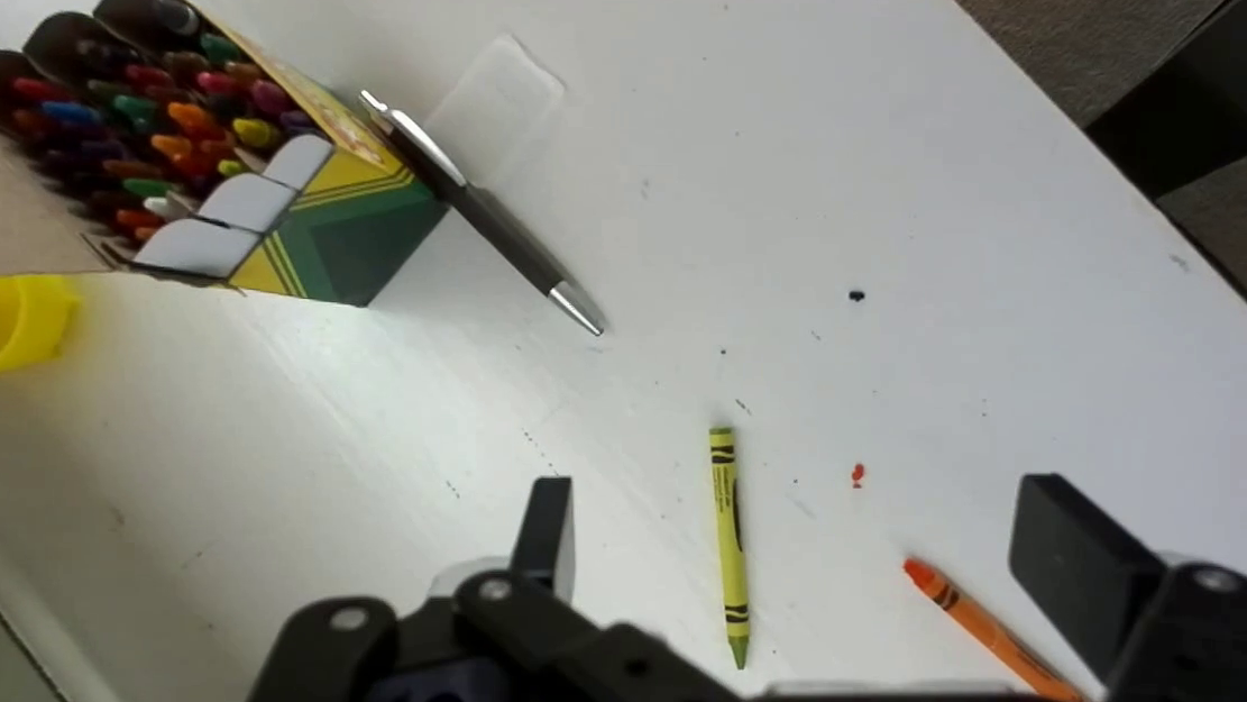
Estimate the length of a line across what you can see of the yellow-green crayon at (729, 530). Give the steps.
True span ~ 9.2 cm
Edges: (721, 426), (741, 669)
Span in pixels = sqrt((741 - 721)**2 + (669 - 426)**2) = 244 px
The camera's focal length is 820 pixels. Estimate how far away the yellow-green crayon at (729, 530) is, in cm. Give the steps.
Depth = focal length * true span / span in pixels = 820 * 9.2 / 244 = 30.9 cm
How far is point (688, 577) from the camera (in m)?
0.32
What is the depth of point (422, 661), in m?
0.11
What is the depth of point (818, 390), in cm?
30.6
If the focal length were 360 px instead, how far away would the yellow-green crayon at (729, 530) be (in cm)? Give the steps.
Depth = focal length * true span / span in pixels = 360 * 9.2 / 244 = 13.6 cm
